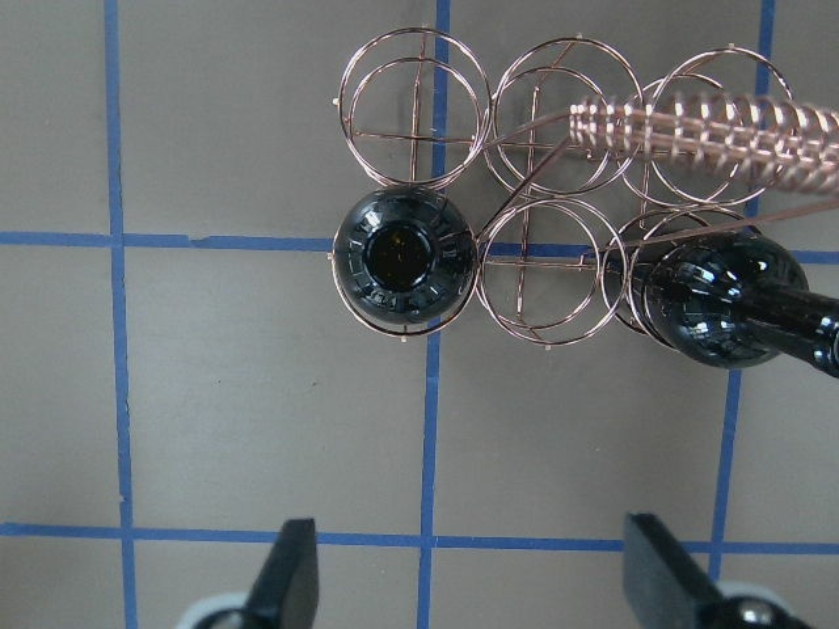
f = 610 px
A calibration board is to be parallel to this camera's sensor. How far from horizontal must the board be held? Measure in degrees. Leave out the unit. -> 8
